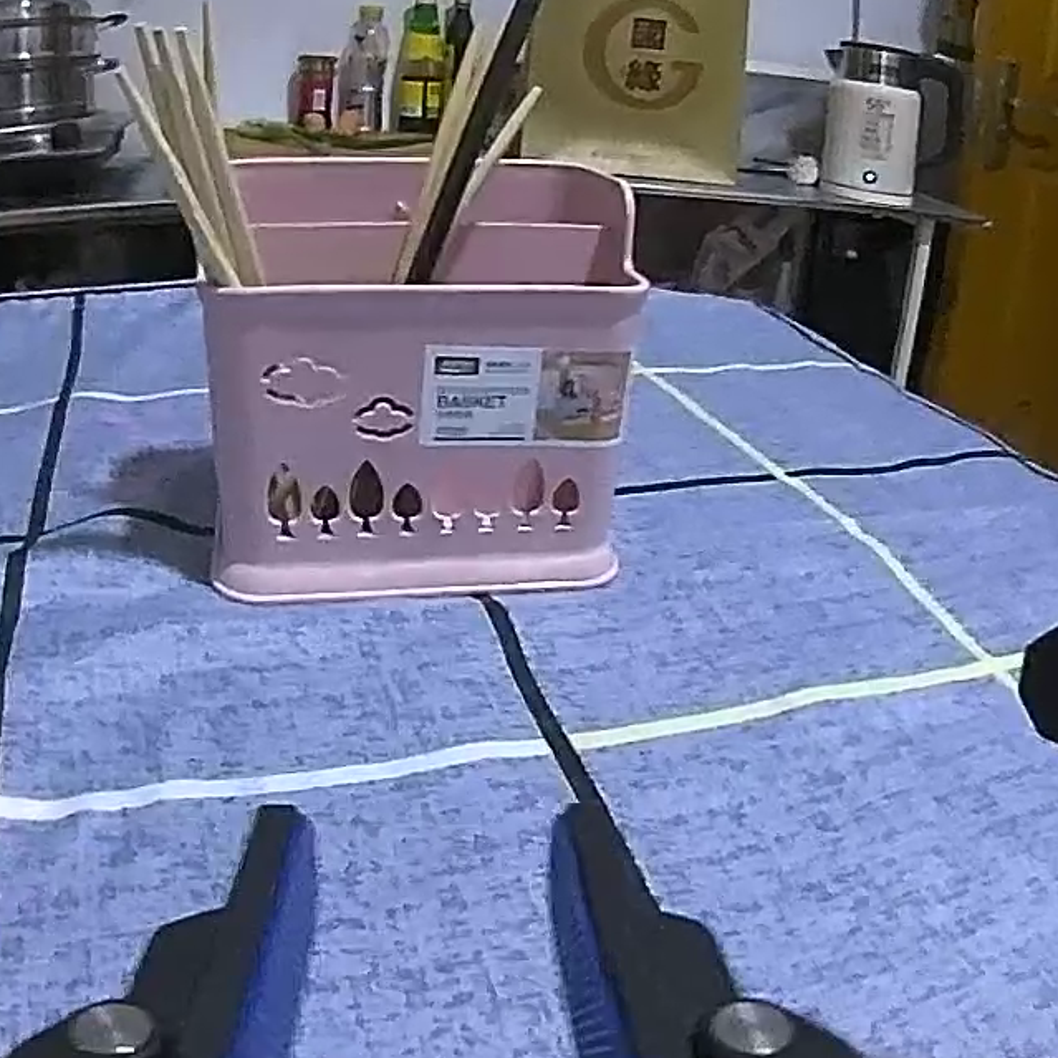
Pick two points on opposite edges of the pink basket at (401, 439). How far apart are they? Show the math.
Real size ~ 13.8 cm
Opposite edges: (211, 382), (631, 367)
Size in the image = sqrt((631 - 211)**2 + (382 - 367)**2) = 420 px
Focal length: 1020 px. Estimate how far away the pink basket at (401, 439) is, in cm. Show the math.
Distance = focal length * real size / size in the image = 1020 * 13.8 / 420 = 33.5 cm
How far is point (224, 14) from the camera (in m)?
1.47
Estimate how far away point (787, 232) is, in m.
1.56
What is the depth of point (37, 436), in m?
0.46
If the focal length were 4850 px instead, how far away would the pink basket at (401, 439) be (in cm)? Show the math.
Distance = focal length * real size / size in the image = 4850 * 13.8 / 420 = 159.4 cm
